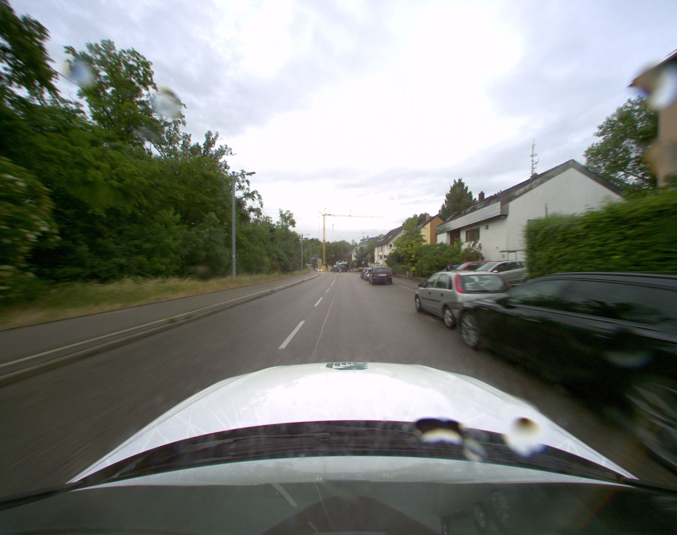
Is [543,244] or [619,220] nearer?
[619,220]

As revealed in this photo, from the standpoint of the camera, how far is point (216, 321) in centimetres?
766

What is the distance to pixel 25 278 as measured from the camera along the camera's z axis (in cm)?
718

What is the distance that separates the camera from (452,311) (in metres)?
6.19

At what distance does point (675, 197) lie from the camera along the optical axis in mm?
5465

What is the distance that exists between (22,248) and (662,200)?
54.7 ft

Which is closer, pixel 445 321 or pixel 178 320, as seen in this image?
pixel 445 321

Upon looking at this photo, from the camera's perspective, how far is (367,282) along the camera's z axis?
83.9 ft

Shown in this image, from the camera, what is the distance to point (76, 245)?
1295cm

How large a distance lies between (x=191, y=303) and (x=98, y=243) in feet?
23.6

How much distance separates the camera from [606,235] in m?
6.90

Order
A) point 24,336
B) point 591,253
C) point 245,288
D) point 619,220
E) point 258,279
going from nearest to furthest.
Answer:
point 24,336 → point 619,220 → point 591,253 → point 245,288 → point 258,279

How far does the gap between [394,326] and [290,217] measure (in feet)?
248

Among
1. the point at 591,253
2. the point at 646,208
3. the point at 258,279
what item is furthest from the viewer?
the point at 258,279

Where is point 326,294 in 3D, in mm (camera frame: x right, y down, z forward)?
(-1022, 1665, 15084)

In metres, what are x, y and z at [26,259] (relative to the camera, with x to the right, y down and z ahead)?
(-9.66, -0.20, 7.74)

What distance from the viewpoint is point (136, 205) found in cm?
1405

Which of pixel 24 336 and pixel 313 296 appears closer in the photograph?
pixel 24 336

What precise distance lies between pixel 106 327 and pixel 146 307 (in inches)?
129

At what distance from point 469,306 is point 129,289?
13.2 meters

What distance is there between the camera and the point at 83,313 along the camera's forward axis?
7.63 metres

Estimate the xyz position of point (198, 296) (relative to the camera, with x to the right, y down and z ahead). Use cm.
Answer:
(-747, 154, 1311)

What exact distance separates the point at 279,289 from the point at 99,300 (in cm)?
992
